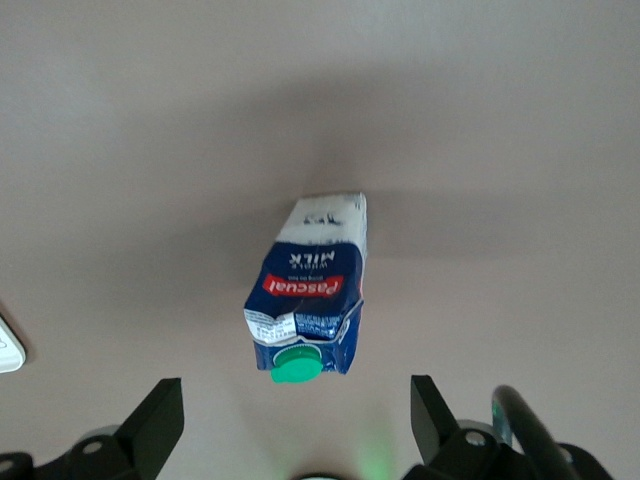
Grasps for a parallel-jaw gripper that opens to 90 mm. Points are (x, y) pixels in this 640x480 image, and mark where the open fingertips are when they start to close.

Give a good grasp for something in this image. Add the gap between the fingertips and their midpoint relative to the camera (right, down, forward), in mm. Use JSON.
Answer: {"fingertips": [[248, 335], [369, 325]], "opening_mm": 90, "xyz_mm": [-11, 64, 279]}

